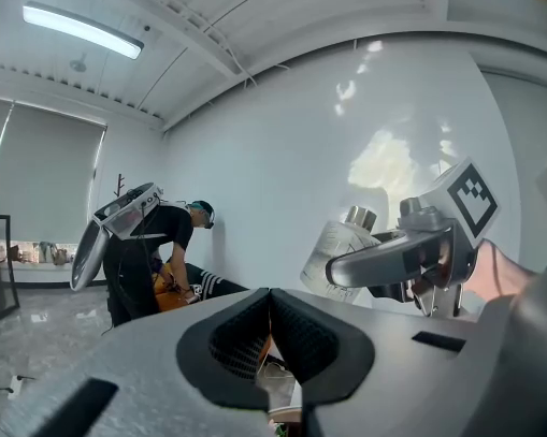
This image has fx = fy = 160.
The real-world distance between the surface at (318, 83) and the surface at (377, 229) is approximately 1.224 m.
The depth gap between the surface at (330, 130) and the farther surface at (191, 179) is 0.873 m.
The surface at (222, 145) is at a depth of 1.615 m.
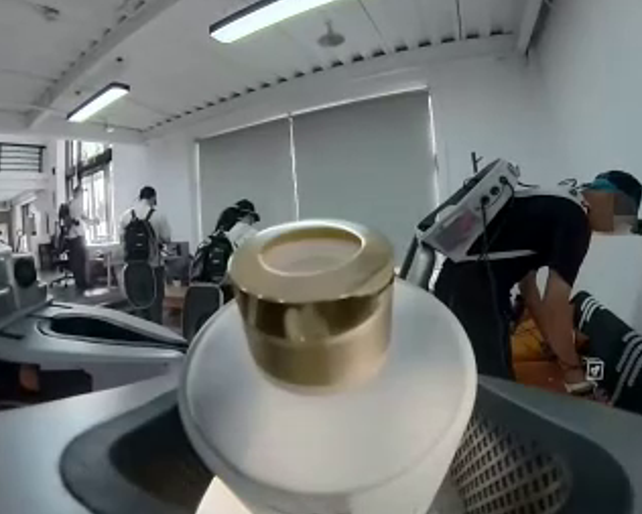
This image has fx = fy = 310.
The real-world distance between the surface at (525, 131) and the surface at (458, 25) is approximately 1.178 m.
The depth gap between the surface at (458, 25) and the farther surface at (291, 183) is 1.619 m.
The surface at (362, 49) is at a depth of 2.664 m.
